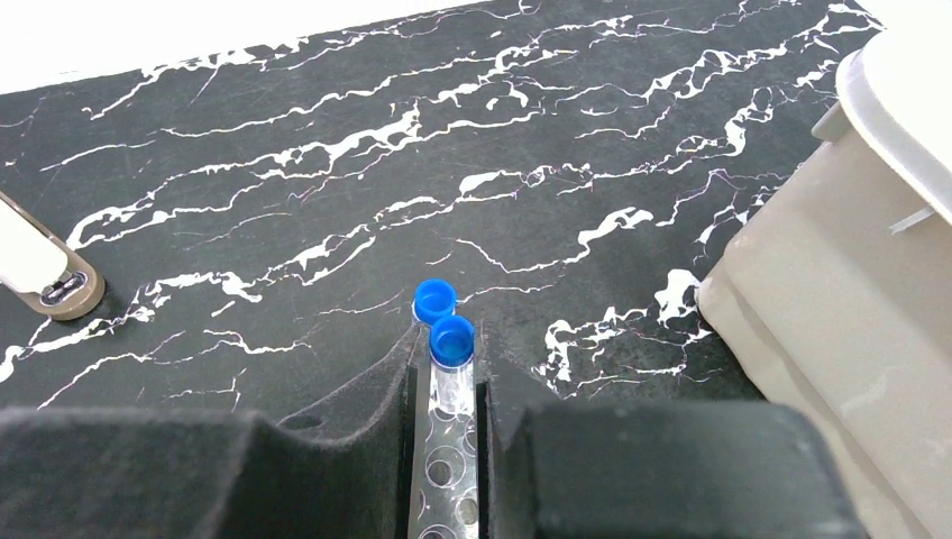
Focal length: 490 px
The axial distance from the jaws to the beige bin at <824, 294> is 2.5 cm.
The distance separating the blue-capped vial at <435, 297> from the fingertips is 1.2 cm.
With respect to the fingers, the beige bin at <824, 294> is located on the right.
